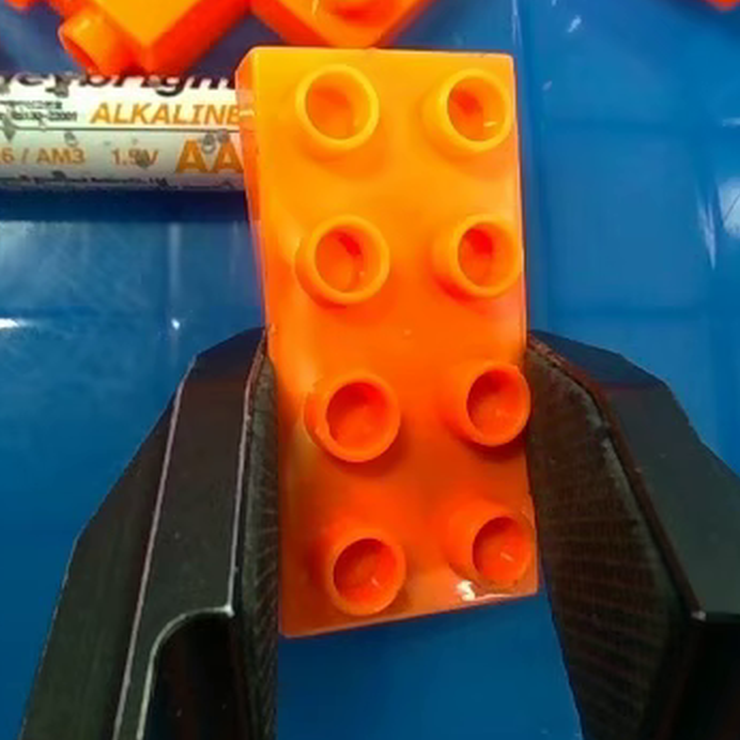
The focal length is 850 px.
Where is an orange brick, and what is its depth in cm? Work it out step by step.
Location: (379, 155)
Opposite edges: (374, 53), (410, 614)
Apparent span = sqrt((410 - 374)^2 + (614 - 53)^2) = 562 px
Real span ≈ 6.0 cm
Distance from the camera = focal length * real span / apparent span = 850 * 6.0 / 562 = 9.1 cm
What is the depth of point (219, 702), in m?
0.060
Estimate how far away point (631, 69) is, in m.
0.130
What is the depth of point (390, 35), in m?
0.122
